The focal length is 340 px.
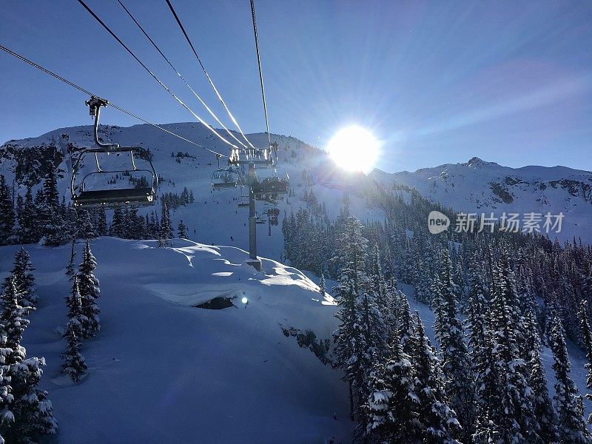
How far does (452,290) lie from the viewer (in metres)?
28.2

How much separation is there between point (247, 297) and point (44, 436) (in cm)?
1935

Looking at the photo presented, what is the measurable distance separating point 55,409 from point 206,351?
33.1ft

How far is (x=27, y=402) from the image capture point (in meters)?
16.3

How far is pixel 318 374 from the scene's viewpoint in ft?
104

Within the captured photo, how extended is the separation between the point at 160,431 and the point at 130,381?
4735 mm

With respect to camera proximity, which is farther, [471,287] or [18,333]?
[471,287]

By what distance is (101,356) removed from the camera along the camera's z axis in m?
26.0

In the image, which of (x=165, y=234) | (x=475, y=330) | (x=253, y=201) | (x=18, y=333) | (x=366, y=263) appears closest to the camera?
(x=18, y=333)

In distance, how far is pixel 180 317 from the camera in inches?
1223

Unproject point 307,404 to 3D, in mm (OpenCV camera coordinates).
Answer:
(926, 14729, 27562)

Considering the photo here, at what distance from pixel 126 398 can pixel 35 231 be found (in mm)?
47529

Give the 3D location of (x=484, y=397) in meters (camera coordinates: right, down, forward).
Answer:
(12.02, 11.17, 21.78)

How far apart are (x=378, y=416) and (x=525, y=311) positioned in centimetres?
5576

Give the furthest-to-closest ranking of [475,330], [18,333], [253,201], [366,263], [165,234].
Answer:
[366,263], [165,234], [253,201], [475,330], [18,333]

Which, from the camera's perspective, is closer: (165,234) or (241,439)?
(241,439)

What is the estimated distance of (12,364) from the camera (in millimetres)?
15172

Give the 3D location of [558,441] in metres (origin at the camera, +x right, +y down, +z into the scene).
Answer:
(17.75, 14.84, 23.09)

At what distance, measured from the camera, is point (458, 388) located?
86.6 ft

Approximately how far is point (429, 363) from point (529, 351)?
50.8 ft

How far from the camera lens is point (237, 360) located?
28.0m

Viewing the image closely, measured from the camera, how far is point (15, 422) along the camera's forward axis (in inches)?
645

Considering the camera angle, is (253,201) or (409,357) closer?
(409,357)
